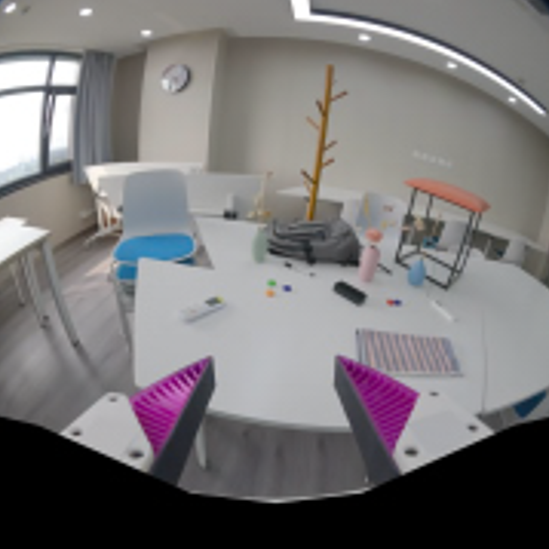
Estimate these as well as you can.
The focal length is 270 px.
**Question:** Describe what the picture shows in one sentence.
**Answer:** A two-fingered gripper faces a white table holding a grey bag, bottles, a striped item and other small objects, in a room with a chair, a wooden coat stand and a window.

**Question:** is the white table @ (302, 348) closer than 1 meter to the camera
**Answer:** Yep.

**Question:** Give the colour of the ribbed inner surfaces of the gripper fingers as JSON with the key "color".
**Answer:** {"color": "magenta"}

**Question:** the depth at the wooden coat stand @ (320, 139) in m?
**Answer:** The wooden coat stand @ (320, 139) sits 1.52 meters from the camera.

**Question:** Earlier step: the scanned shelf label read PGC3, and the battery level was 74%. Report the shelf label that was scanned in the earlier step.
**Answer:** PGC3

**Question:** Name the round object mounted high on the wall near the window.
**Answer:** A wall clock

